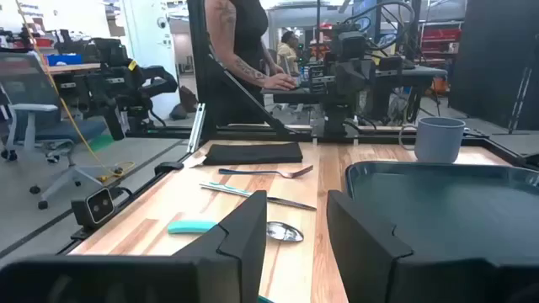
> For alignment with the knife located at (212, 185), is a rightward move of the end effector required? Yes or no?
No.
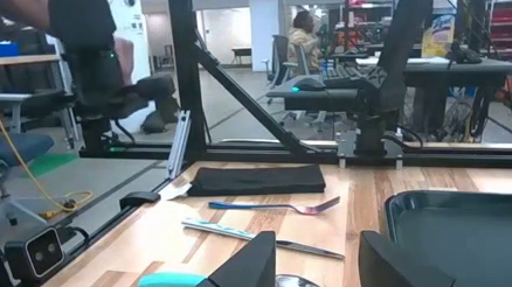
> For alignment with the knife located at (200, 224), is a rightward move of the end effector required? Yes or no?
No.
